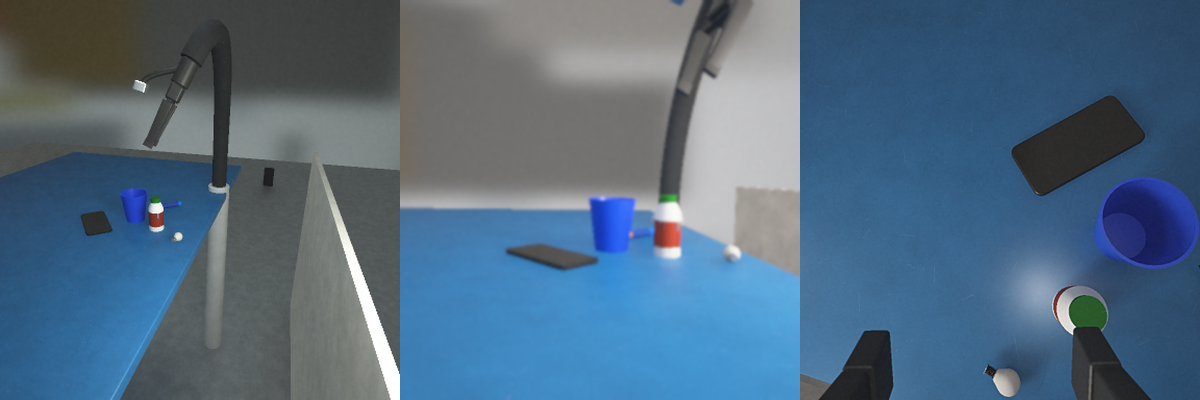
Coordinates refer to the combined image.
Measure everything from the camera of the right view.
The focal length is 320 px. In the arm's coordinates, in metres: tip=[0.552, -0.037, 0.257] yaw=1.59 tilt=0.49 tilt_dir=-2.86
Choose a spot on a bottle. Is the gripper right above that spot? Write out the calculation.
Bottle: pixel (1079, 308)
Spot straight below the gripper: (1013, 308)
Gap right in the picture ≈ 0.060 m
Gap up in the picture ≈ 0.007 m
Picture right, in the arm's axes = (cos(yaw), sin(yaw)) = (cos(1.59), sin(1.59)) = (-0.019, 1.000)
Picture up, in the arm's axes = (-sin(yaw), cos(yaw)) = (-1.000, -0.019)
Move = gap right × picture right + gap up × picture up = 0.060 × (-0.019, 1.000) + 0.007 × (-1.000, -0.019) = (-0.008, 0.060) m
Goal = tip + move = (0.552, -0.037) + (-0.008, 0.060) = (0.544, 0.023) m
Distance to move = √((-0.008)² + 0.060²) = 0.061 m
Lined up (within 0.02 m)? 0.061 ≥ 0.02, so no
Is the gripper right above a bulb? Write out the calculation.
Bulb: pixel (1004, 380)
Spot straight below the gripper: (1013, 308)
Gap right in the picture ≈ -0.011 m
Gap up in the picture ≈ -0.068 m
Picture right, in the arm's axes = (cos(yaw), sin(yaw)) = (cos(1.59), sin(1.59)) = (-0.019, 1.000)
Picture up, in the arm's axes = (-sin(yaw), cos(yaw)) = (-1.000, -0.019)
Move = gap right × picture right + gap up × picture up = -0.011 × (-0.019, 1.000) + (-0.068) × (-1.000, -0.019) = (0.068, -0.010) m
Goal = tip + move = (0.552, -0.037) + (0.068, -0.010) = (0.620, -0.047) m
Distance to move = √(0.068² + (-0.010)²) = 0.069 m
Lined up (within 0.02 m)? 0.069 ≥ 0.02, so no
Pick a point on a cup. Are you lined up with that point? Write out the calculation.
Cup: pixel (1146, 223)
Spot straight below the gripper: (1013, 308)
Gap right in the picture ≈ 0.158 m
Gap up in the picture ≈ 0.092 m
Picture right, in the arm's axes = (cos(yaw), sin(yaw)) = (cos(1.59), sin(1.59)) = (-0.019, 1.000)
Picture up, in the arm's axes = (-sin(yaw), cos(yaw)) = (-1.000, -0.019)
Move = gap right × picture right + gap up × picture up = 0.158 × (-0.019, 1.000) + 0.092 × (-1.000, -0.019) = (-0.095, 0.156) m
Goal = tip + move = (0.552, -0.037) + (-0.095, 0.156) = (0.457, 0.119) m
Distance to move = √((-0.095)² + 0.156²) = 0.183 m
Lined up (within 0.02 m)? 0.183 ≥ 0.02, so no
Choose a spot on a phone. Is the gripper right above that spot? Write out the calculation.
Phone: pixel (1077, 145)
Spot straight below the gripper: (1013, 308)
Gap right in the picture ≈ 0.092 m
Gap up in the picture ≈ 0.198 m
Picture right, in the arm's axes = (cos(yaw), sin(yaw)) = (cos(1.59), sin(1.59)) = (-0.019, 1.000)
Picture up, in the arm's axes = (-sin(yaw), cos(yaw)) = (-1.000, -0.019)
Move = gap right × picture right + gap up × picture up = 0.092 × (-0.019, 1.000) + 0.198 × (-1.000, -0.019) = (-0.200, 0.088) m
Goal = tip + move = (0.552, -0.037) + (-0.200, 0.088) = (0.352, 0.051) m
Distance to move = √((-0.200)² + 0.088²) = 0.219 m
Lined up (within 0.02 m)? 0.219 ≥ 0.02, so no
